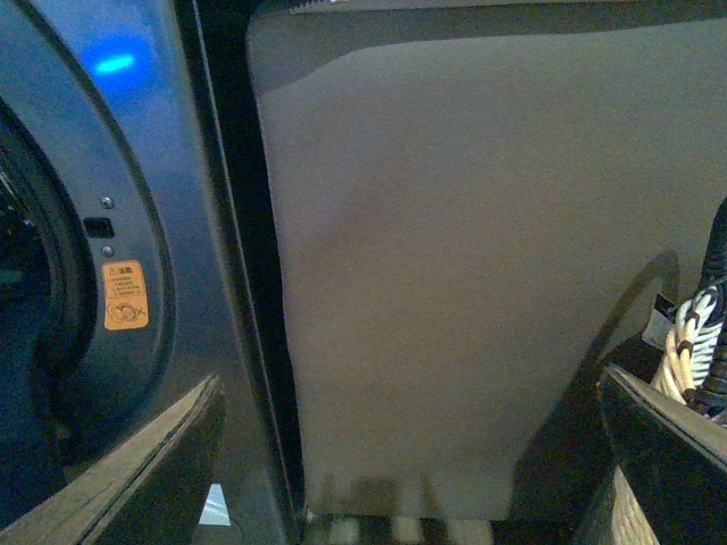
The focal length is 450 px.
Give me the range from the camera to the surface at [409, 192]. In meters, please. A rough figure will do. approximately 0.31 m
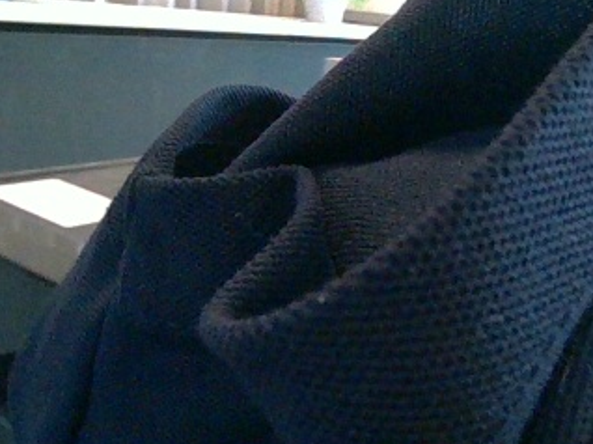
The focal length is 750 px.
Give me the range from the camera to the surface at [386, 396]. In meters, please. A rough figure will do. approximately 0.06 m
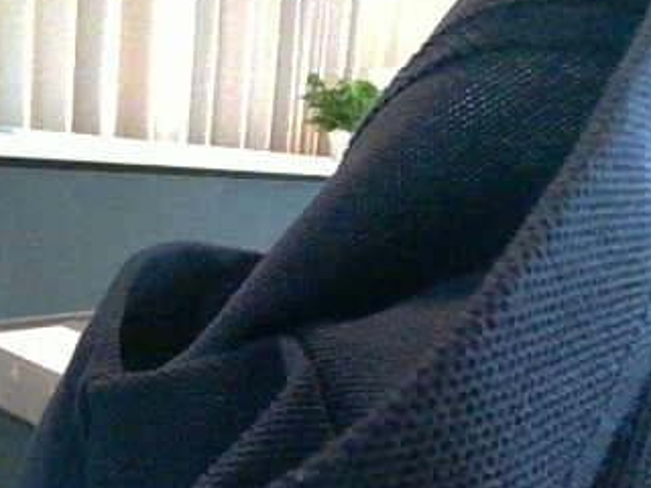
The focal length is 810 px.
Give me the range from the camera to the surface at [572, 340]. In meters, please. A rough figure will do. approximately 0.06 m
